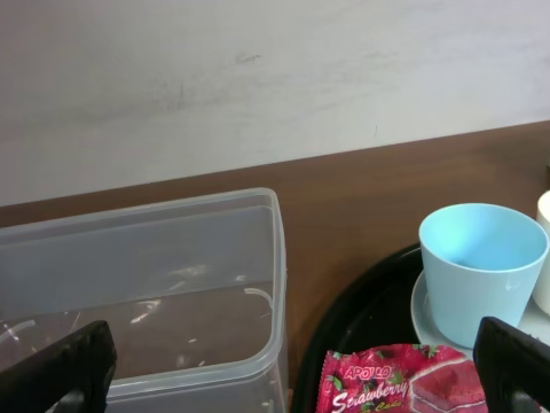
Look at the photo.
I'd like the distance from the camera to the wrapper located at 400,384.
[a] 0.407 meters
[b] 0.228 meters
[b]
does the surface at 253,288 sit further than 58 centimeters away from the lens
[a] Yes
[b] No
[b]
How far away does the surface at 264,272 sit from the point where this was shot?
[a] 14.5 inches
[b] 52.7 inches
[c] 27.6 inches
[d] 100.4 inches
[a]
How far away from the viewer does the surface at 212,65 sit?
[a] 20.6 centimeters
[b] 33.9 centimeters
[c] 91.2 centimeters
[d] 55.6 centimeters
[d]
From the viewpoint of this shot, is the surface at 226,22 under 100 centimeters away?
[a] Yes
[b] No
[a]
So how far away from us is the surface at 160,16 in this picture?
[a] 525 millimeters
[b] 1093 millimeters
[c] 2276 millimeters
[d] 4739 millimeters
[a]
